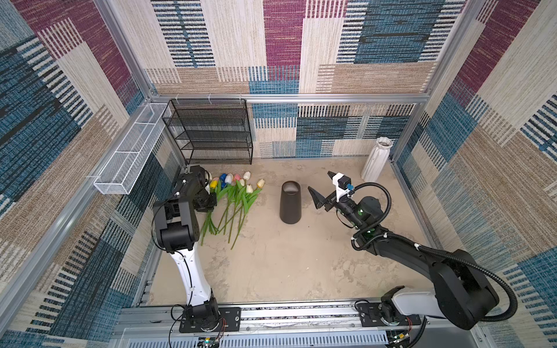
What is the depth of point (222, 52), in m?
0.832
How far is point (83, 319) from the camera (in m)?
0.624
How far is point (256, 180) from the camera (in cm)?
112.2
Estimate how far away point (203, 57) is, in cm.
84.6
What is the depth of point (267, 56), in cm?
85.4
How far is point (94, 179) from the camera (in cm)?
63.9
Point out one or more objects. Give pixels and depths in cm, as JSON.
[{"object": "black tapered vase", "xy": [290, 213], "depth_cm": 97.4}, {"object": "black wire shelf rack", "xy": [205, 131], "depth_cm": 112.6}, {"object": "aluminium front rail", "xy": [261, 318], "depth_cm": 75.8}]
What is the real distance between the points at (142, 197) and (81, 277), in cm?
34.8
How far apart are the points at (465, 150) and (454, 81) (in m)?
0.277
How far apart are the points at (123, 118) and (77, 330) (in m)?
0.670
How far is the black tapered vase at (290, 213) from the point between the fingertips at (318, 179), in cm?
26.5
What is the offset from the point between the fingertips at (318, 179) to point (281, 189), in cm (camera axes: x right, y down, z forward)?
-13.0, 3.7, 7.8
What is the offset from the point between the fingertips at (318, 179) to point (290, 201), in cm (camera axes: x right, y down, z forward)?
-9.4, 8.8, 12.8
